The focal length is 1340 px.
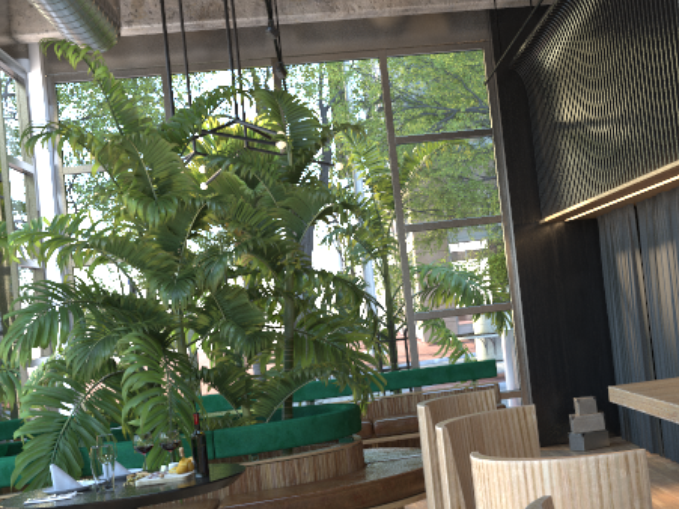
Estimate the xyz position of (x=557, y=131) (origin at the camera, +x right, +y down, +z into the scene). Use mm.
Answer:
(1791, -1018, 10956)

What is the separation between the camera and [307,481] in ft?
26.3

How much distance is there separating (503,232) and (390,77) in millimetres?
1773

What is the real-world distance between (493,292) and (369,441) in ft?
6.04

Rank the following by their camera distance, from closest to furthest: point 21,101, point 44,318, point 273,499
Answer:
point 273,499
point 44,318
point 21,101

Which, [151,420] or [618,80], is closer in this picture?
[151,420]

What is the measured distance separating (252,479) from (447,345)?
4.65 metres

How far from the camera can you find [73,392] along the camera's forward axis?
8.15 m

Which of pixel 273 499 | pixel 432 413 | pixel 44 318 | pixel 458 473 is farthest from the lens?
pixel 44 318

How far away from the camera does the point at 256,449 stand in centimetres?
796

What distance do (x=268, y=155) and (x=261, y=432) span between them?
4.84 m

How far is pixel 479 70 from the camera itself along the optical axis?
1244 cm

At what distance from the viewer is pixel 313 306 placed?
486 inches

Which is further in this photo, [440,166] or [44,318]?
[440,166]

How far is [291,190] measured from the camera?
8.67 meters

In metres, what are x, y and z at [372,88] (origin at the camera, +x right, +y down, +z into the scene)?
(0.30, -1.53, 12.43)

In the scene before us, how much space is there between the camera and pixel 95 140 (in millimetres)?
8452

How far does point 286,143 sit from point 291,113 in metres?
0.21

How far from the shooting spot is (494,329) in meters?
12.3

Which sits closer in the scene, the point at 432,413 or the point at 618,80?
the point at 432,413

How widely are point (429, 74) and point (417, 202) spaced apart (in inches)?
47.2

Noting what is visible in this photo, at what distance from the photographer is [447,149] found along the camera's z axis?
488 inches

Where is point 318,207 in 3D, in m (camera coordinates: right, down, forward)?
(-0.12, -0.30, 8.50)
